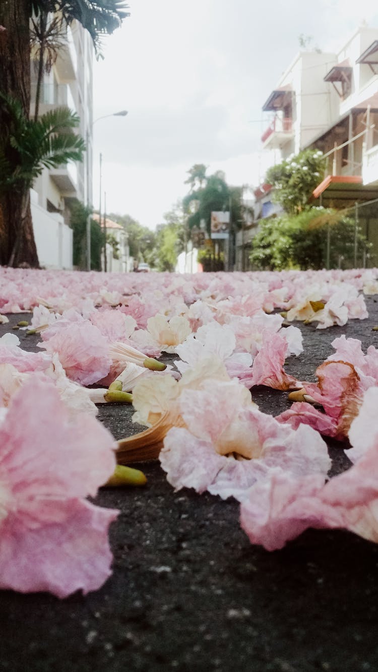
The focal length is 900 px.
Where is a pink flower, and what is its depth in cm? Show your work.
Pixel: (234, 443)
Endpoints: (166, 436), (327, 455)
Apparent span = √((327 − 166)² + (455 − 436)²) = 162 px
Physical span ≈ 6.5 cm
Depth = focal length × physical span / apparent span = 900 × 6.5 / 162 = 36.1 cm
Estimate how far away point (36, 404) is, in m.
0.353
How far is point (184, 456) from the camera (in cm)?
36.1
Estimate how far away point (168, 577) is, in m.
0.355
